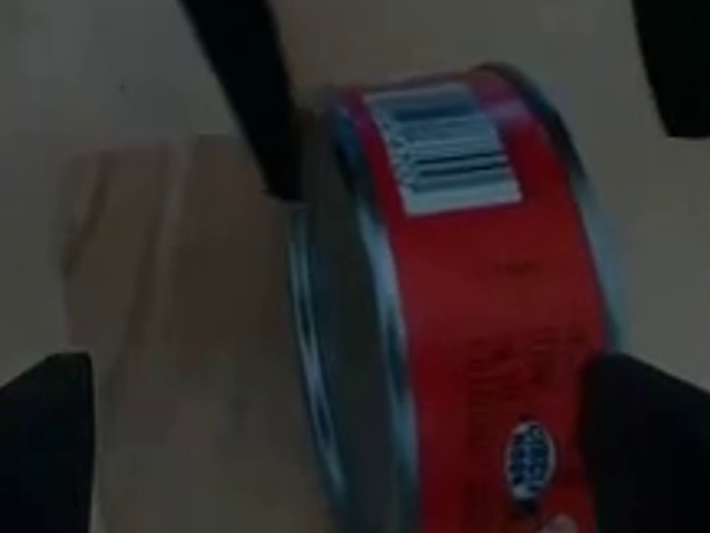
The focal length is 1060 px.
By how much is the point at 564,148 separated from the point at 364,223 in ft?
0.101

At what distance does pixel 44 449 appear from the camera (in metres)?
0.080

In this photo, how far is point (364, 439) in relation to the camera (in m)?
0.162

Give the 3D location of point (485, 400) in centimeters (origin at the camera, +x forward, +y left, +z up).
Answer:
(14.3, -1.7, -1.7)

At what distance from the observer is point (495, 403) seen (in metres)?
0.143

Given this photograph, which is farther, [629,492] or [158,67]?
[158,67]

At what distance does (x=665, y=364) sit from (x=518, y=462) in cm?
9.9

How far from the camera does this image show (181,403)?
214 mm

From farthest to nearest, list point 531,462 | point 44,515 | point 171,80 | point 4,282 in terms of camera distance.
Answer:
point 171,80 → point 4,282 → point 531,462 → point 44,515

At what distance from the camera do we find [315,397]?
202 millimetres

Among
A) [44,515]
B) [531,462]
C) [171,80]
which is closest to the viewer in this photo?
[44,515]

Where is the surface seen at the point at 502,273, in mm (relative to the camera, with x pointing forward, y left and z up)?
(144, -19, -1)

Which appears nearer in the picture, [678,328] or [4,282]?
[4,282]

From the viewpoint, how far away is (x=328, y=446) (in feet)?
0.631

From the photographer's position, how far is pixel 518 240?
0.146m

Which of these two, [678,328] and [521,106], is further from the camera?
[678,328]

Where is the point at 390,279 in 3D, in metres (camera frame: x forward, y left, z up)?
(0.143, -0.004, -0.002)

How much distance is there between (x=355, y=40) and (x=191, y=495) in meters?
0.110

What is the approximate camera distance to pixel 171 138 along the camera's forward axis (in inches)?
9.15

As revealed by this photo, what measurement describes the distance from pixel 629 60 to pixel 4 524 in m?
0.218

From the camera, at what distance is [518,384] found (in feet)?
0.471

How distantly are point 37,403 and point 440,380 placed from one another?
0.067 metres

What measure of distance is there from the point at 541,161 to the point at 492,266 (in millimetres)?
18
